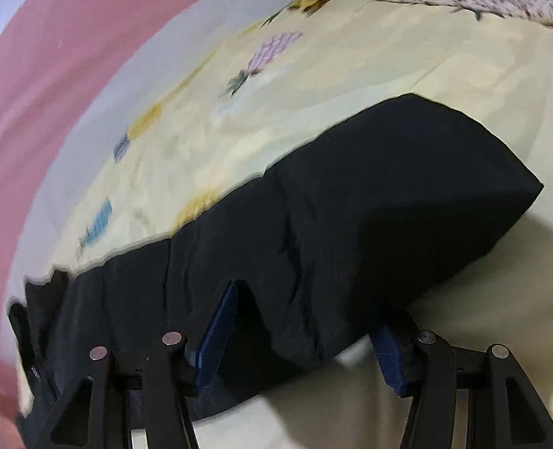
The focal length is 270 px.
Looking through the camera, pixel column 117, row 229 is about 39.6 centimetres away.
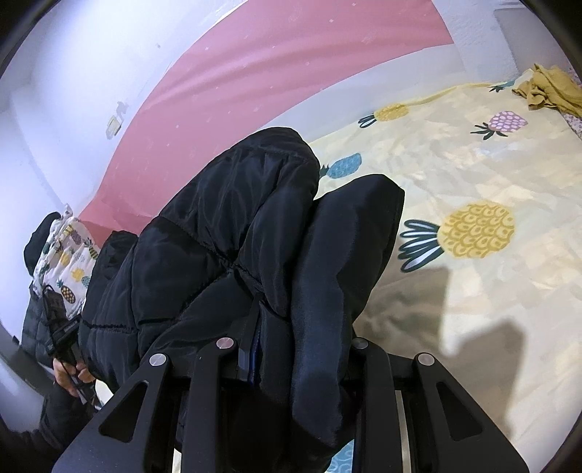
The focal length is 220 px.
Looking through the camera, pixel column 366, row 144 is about 55.8 centimetres away.
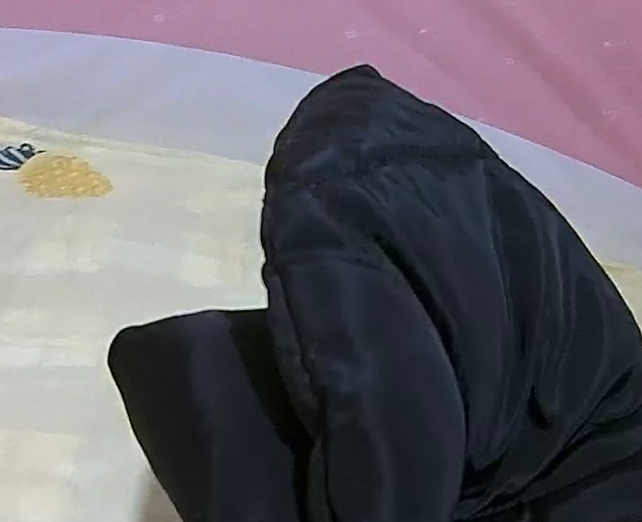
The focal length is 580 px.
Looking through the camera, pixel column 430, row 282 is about 9.9 centimetres away.
